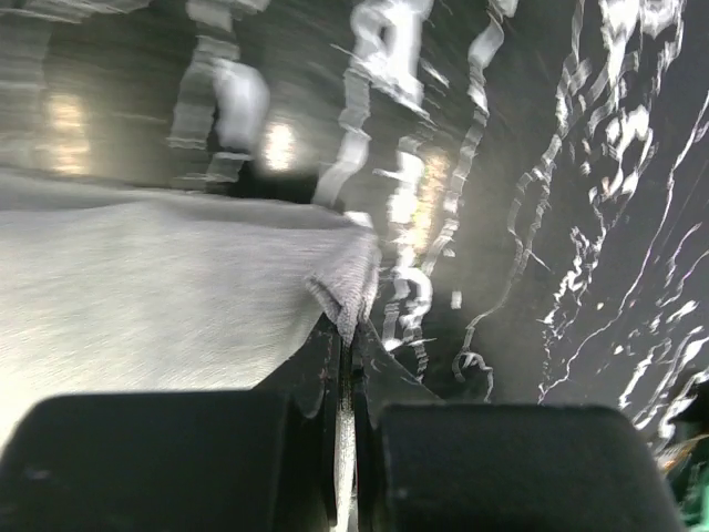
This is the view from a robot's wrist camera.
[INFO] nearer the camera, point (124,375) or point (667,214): Point (124,375).
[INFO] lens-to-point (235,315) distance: 16 centimeters.
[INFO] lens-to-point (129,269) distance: 15 centimeters.
